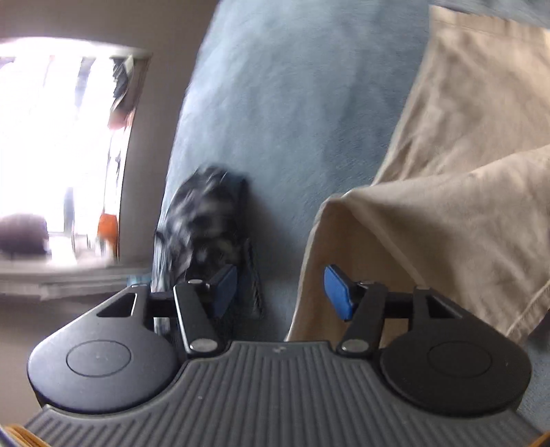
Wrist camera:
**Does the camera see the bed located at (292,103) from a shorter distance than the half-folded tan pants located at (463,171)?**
nope

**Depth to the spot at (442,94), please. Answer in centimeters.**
The camera is 16.6 cm from the spot at (442,94).

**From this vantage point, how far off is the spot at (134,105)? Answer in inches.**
It's 47.4 in away.

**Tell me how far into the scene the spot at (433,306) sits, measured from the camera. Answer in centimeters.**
It's roughly 7.3 cm from the lens.

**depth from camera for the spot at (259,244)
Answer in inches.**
The depth is 14.5 in.

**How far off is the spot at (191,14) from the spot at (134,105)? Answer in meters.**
That's roughly 0.616 m.

